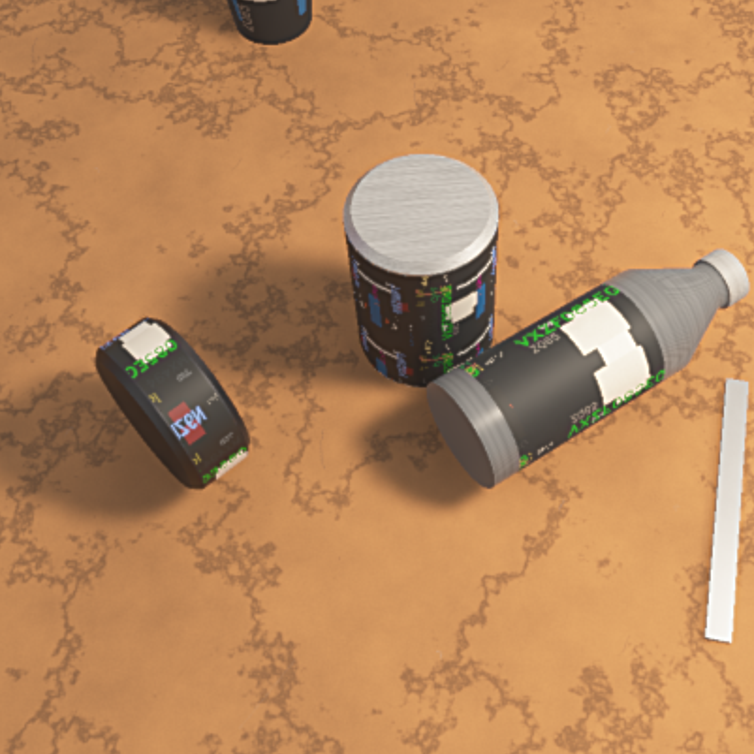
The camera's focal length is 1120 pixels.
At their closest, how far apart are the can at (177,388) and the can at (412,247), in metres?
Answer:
~0.082 m
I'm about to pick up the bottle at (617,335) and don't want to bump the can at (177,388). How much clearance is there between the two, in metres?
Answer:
~0.090 m
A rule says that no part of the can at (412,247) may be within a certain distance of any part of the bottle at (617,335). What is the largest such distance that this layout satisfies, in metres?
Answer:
~0.009 m
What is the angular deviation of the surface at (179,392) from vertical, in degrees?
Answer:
~62°
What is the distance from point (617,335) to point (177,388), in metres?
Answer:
~0.211 m
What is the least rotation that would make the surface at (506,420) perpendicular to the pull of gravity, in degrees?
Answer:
~34°
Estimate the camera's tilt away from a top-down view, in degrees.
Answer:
~31°
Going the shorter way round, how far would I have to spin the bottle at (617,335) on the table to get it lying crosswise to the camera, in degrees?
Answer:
~32°
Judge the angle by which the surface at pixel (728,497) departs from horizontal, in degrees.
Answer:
~1°
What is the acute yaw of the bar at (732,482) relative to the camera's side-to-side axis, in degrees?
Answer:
~76°
